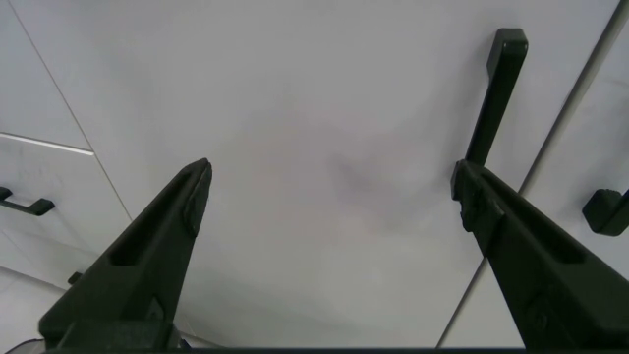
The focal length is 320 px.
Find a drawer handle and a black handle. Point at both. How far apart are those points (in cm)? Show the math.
Drawer handle: at (42, 206), depth ≈ 43.9 cm
Black handle: at (605, 209), depth ≈ 17.8 cm
Difference across the image ≈ 53.5 cm
Depth difference = 43.9 - 17.8 = 26.1 cm
Total distance = √(difference across the image² + depth difference²) = √(53.5² + 26.1²) = 59.5 cm
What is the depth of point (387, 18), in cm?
17.4
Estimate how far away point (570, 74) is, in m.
0.161
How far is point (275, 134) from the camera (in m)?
0.248
